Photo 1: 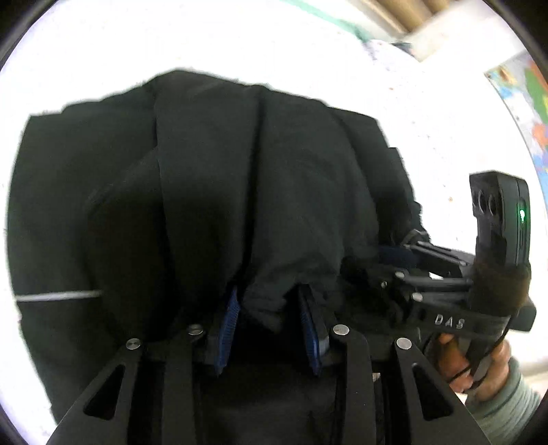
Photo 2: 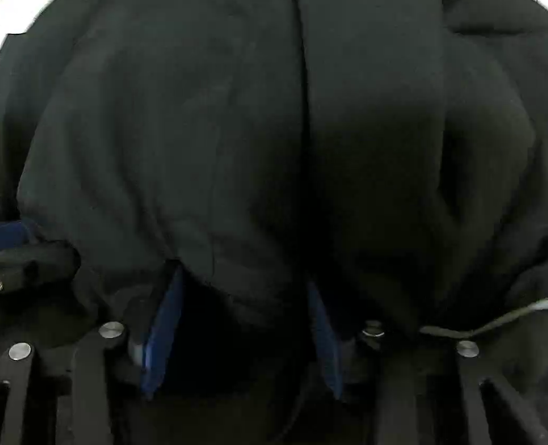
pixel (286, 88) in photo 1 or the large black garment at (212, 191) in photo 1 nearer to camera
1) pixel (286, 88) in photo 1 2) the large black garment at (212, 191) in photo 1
2)
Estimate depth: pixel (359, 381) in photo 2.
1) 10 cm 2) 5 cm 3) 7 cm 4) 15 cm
3)
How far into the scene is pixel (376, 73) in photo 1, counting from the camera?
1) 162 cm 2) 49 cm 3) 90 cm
2)
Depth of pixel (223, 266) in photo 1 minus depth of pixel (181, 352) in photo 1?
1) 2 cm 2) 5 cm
2)
